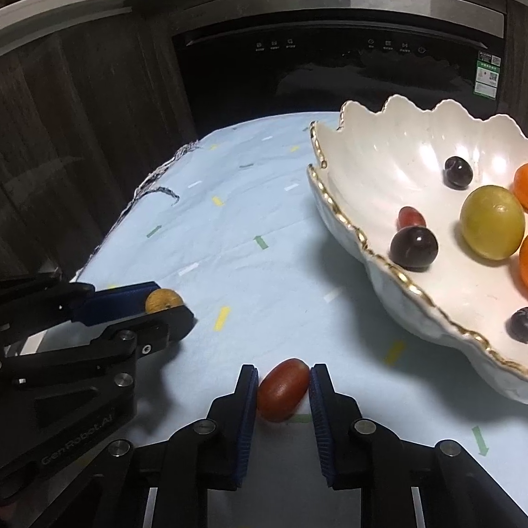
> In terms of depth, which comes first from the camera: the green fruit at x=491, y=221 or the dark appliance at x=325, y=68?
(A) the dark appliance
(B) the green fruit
B
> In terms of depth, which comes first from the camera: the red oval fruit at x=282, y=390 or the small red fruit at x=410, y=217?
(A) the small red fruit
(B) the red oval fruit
B
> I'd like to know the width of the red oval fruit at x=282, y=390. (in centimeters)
1.9 cm
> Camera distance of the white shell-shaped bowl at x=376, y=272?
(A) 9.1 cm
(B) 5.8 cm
A
